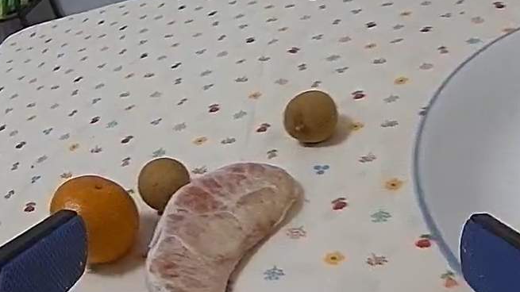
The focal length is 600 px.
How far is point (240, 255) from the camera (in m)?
0.241
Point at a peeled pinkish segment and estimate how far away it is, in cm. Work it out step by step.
Location: (221, 215)
Edges: (169, 202), (244, 256)
Apparent size = √((244 − 169)² + (256 − 202)²) = 92 px
True size ≈ 4.0 cm
Distance = focal length × true size / apparent size = 600 × 4.0 / 92 = 26.1 cm
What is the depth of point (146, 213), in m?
0.287
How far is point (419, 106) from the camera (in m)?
0.305
